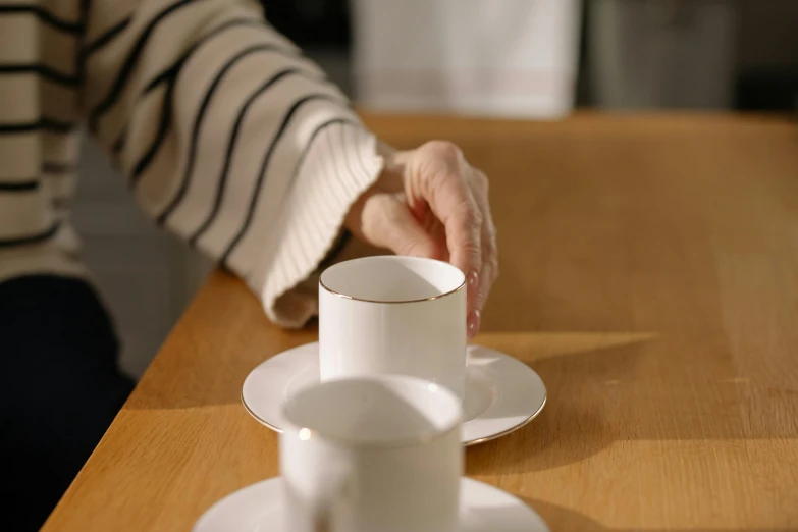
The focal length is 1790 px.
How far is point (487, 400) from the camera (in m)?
0.946
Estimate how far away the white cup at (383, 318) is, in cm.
89.7
